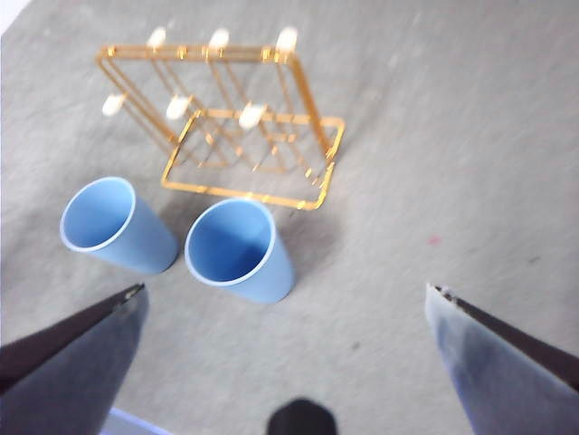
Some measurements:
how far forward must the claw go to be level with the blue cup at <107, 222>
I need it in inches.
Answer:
12.2 inches
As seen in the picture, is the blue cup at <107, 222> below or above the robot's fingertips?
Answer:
Above
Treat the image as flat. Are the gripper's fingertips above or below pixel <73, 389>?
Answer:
Above
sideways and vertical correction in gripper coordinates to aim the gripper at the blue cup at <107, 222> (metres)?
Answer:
Left by 0.210 metres / down by 0.099 metres
